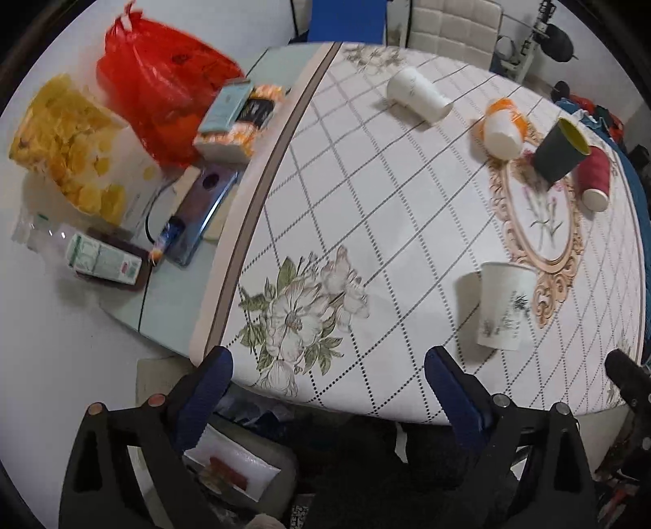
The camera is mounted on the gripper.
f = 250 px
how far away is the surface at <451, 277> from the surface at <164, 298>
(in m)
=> 0.391 metres
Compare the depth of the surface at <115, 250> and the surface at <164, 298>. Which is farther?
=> the surface at <164, 298>
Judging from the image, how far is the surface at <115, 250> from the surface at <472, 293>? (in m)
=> 0.463 metres
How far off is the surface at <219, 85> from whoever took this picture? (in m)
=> 0.301 metres
